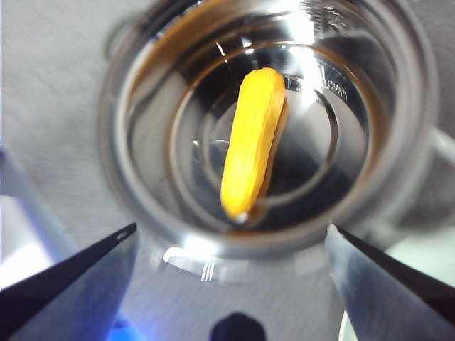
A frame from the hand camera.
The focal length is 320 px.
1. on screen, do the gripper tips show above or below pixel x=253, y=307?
above
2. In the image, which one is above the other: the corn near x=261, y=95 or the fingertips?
the corn near x=261, y=95
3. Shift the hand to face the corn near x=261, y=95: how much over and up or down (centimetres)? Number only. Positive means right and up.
[2.3, 3.3]
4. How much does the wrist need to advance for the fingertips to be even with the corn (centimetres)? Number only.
17.0
